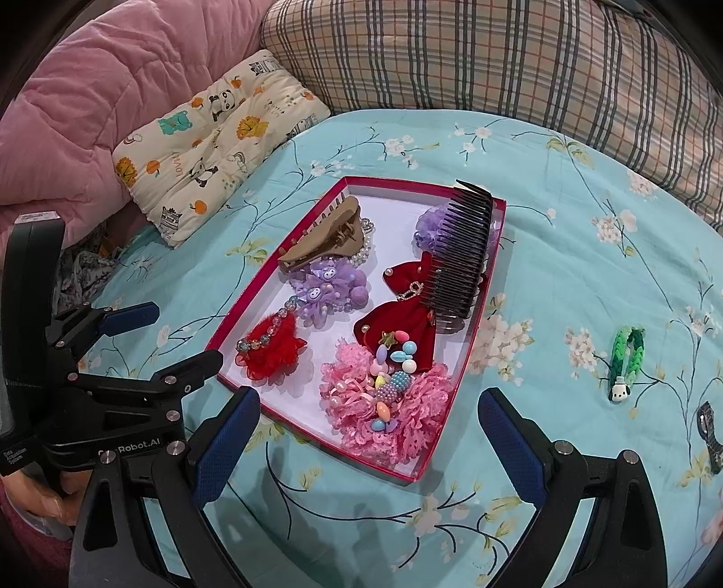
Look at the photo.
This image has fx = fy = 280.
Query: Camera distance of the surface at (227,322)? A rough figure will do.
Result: 248 millimeters
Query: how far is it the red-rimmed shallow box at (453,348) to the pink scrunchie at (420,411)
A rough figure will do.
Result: 75 millimeters
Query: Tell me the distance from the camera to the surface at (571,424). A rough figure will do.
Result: 164 millimeters
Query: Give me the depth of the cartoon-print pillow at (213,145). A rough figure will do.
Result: 409 millimeters
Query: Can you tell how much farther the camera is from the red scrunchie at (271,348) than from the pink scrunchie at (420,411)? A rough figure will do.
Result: 57 millimeters
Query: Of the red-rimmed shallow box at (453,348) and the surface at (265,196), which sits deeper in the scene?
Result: the surface at (265,196)
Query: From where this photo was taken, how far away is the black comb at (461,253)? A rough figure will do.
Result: 233 millimeters
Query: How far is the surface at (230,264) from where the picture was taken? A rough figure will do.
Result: 329 millimeters
